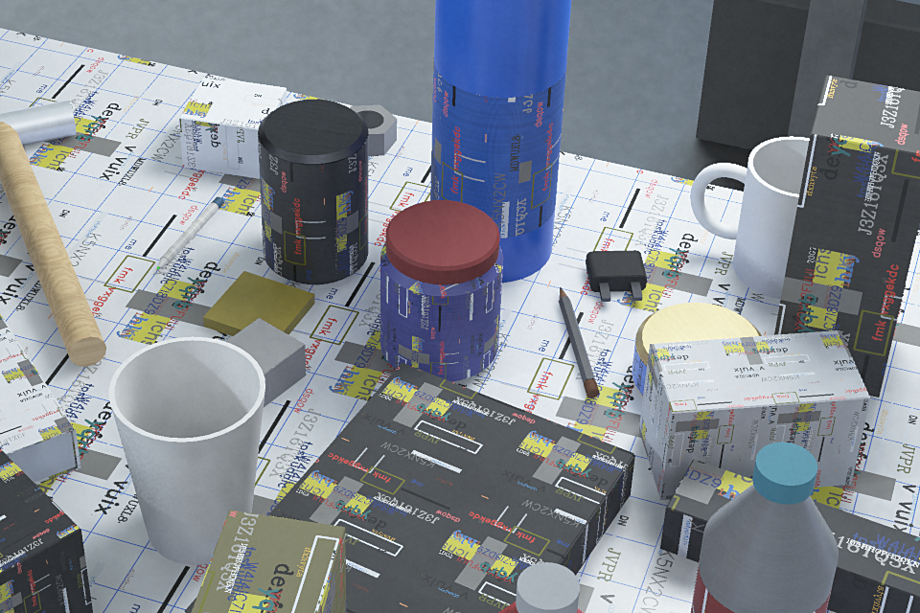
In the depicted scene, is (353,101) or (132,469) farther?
(353,101)

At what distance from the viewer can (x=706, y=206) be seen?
1410mm

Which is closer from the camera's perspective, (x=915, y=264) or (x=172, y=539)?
(x=172, y=539)

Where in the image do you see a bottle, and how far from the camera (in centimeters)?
(769,543), 93.8 centimeters

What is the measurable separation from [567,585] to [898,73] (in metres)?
2.075

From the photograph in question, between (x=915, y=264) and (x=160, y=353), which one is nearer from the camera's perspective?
(x=160, y=353)

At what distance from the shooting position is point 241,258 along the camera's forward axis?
4.419 ft

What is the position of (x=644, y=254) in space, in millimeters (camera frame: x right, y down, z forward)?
(132, -37, 1364)

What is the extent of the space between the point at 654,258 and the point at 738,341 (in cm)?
19.2

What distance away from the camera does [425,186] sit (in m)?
1.418

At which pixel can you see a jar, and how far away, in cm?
(441, 289), 119.8 cm

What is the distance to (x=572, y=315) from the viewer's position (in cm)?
129.7

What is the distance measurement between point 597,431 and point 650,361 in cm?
7.0

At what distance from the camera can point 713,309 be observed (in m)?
1.264

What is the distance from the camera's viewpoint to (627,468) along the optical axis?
1151 millimetres

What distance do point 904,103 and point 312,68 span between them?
206.6cm

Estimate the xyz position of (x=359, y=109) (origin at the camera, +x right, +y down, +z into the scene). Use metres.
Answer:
(-0.076, -0.150, 1.457)

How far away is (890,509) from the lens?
46.35 inches

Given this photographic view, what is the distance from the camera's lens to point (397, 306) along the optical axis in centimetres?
121.9
